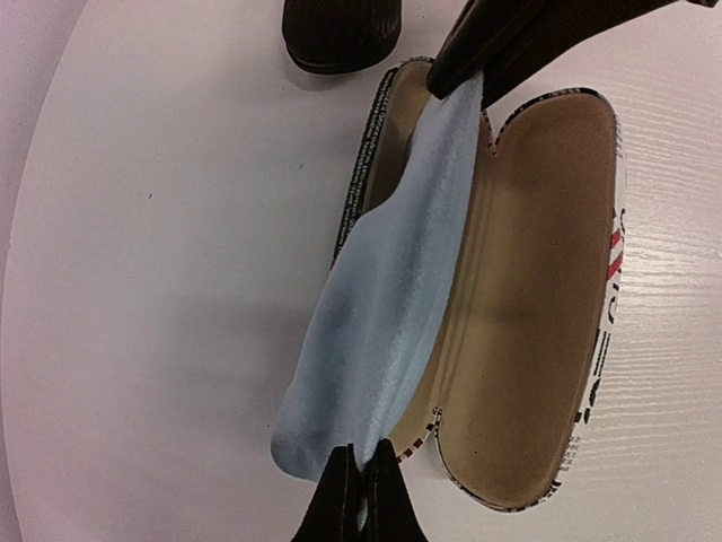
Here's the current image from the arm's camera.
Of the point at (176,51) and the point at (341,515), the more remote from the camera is the point at (176,51).
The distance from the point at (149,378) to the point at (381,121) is nineteen centimetres.
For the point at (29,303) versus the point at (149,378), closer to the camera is the point at (149,378).
